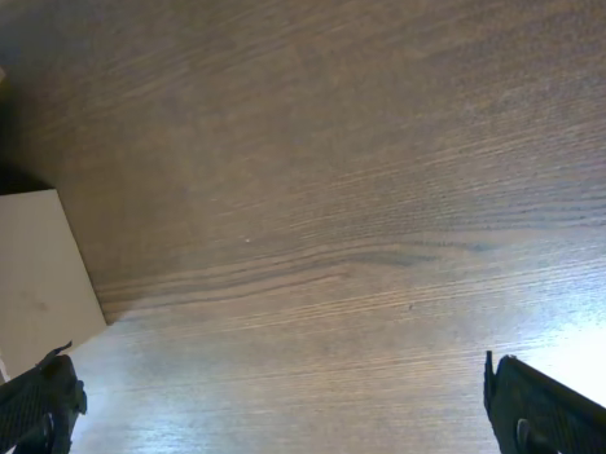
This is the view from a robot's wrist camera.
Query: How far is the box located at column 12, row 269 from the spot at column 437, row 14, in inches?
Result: 13.6 in
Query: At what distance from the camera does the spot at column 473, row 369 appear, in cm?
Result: 30.7 cm
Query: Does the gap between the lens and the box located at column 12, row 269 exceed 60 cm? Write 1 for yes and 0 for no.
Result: 0
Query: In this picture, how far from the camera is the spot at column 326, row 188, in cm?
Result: 30.6 cm
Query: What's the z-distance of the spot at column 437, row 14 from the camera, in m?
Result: 0.268 m
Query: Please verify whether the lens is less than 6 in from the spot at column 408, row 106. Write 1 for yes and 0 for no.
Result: 0
